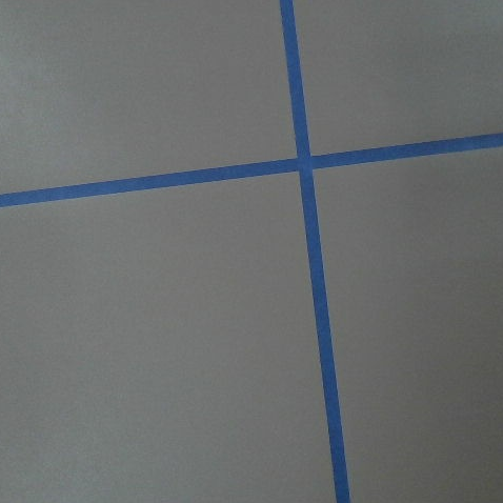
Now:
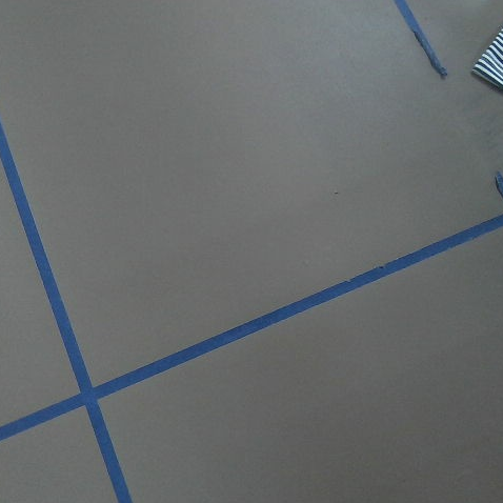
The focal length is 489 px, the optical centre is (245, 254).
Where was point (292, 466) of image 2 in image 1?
[498, 300]
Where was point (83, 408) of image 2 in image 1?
[296, 174]
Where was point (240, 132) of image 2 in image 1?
out of view
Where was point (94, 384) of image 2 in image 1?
[312, 153]
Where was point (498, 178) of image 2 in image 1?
out of view
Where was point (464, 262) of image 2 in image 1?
out of view
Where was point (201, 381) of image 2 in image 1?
[425, 184]
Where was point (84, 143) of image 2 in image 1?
out of view
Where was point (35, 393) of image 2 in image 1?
[247, 146]
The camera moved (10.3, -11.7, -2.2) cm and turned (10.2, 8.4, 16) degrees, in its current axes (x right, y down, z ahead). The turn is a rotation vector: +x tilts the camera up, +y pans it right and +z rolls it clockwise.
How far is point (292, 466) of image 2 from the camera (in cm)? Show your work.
Same point in image 1: (498, 300)
Lens distortion: small
Without the rotation = (498, 300) rotated by (-10.2, -8.4, -16) degrees = (432, 324)
Parallax in y = 324 - 466 = -142 px
Pixels from centre = 324 - 254 = 70 px
Depth = (focal length * move down - pixels from centre * move ahead) / parallax = (489 * (-11.7) - 70 * (-2.2)) / (-142) = (-5721.3 - (-154)) / (-142) = -5567.3 / (-142) = 39.2 cm
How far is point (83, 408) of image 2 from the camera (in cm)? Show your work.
Same point in image 1: (296, 174)
Lens distortion: small
Without the rotation = (296, 174) rotated by (-10.2, -8.4, -16) degrees = (213, 260)
Parallax in y = 260 - 408 = -148 px
Pixels from centre = 260 - 254 = 6 px
Depth = (focal length * move down - pixels from centre * move ahead) / parallax = (489 * (-11.7) - 6 * (-2.2)) / (-148) = (-5721.3 - (-13.2)) / (-148) = -5708.1 / (-148) = 38.6 cm
